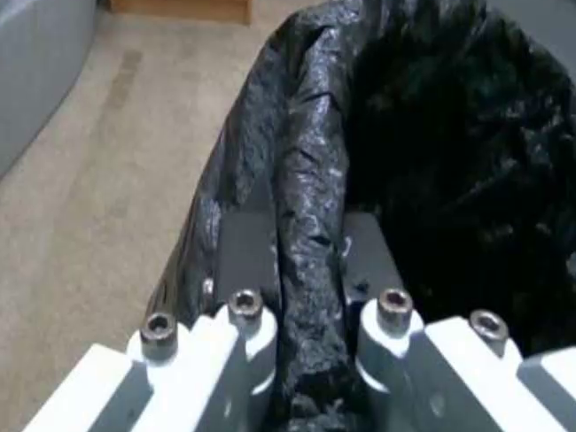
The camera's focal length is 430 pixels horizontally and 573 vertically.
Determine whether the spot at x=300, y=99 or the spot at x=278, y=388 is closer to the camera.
That would be the spot at x=278, y=388.
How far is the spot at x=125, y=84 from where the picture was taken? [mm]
About 920 millimetres from the camera.
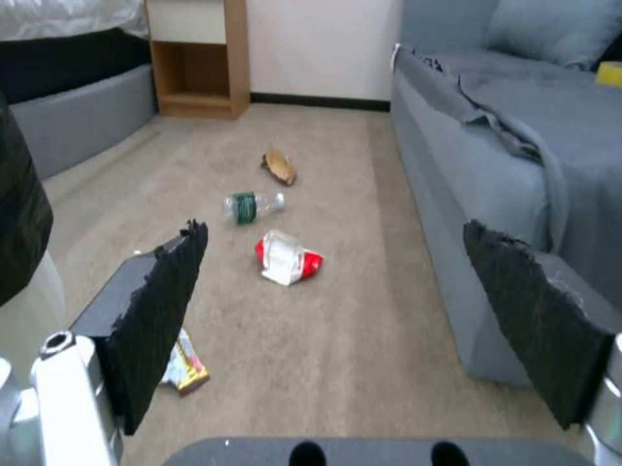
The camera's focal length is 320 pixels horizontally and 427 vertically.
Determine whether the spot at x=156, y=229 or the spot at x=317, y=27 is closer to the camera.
That would be the spot at x=156, y=229.
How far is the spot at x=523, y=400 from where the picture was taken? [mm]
About 521 millimetres from the camera.
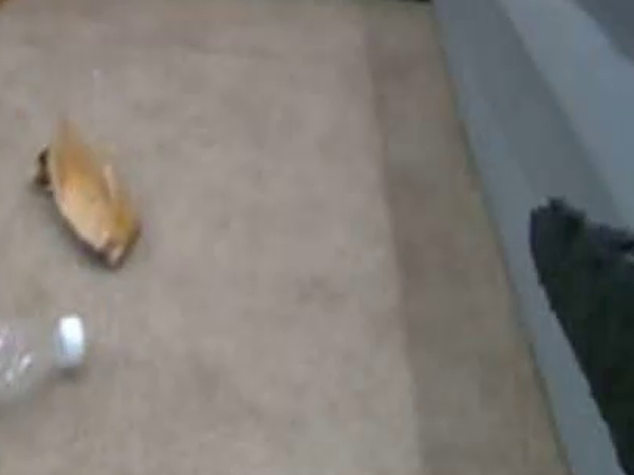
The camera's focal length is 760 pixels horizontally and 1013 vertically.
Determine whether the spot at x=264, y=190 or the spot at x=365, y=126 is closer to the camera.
That would be the spot at x=264, y=190.
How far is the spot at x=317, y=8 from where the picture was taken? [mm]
About 1497 millimetres from the camera.
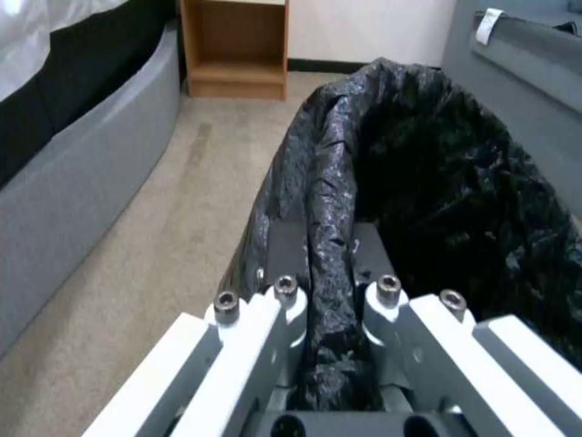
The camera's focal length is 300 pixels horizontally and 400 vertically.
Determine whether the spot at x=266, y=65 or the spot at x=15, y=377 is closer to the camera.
That would be the spot at x=15, y=377.
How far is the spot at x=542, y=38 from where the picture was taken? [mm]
About 912 millimetres from the camera.
